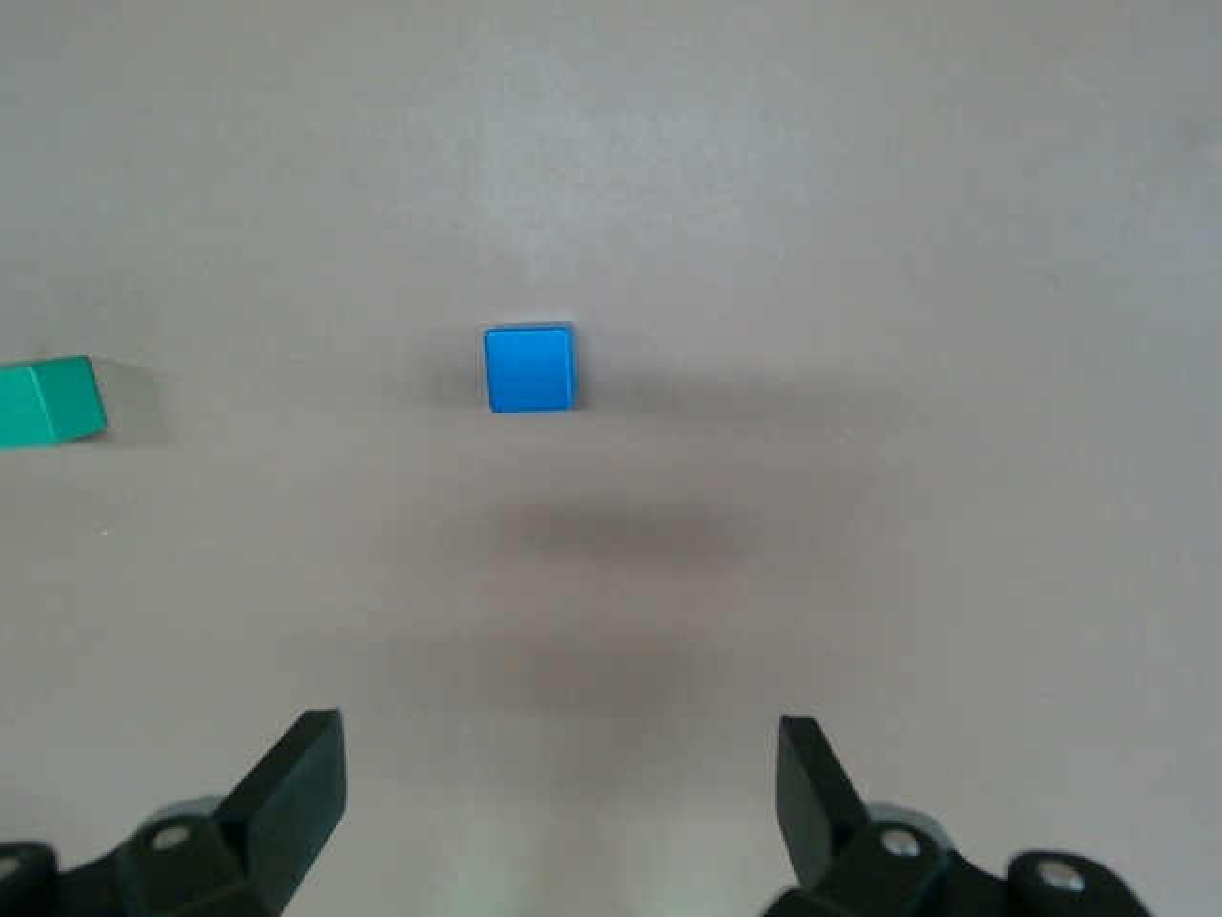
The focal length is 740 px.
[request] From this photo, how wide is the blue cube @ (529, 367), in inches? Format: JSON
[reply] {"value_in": 2}
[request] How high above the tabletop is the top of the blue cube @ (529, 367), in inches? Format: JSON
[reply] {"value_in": 2}
